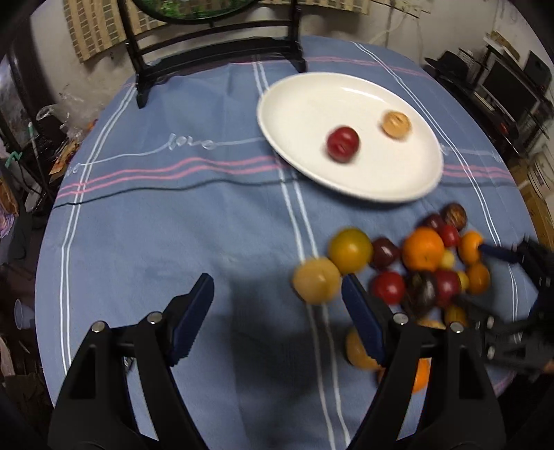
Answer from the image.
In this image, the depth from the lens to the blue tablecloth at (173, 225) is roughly 7.8 in.
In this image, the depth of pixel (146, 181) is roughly 8.7 in.
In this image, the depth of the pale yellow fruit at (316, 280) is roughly 6.0 in.
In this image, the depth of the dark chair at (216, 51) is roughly 13.0 in.
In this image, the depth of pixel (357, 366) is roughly 5.1 in.
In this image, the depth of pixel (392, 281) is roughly 6.0 in.
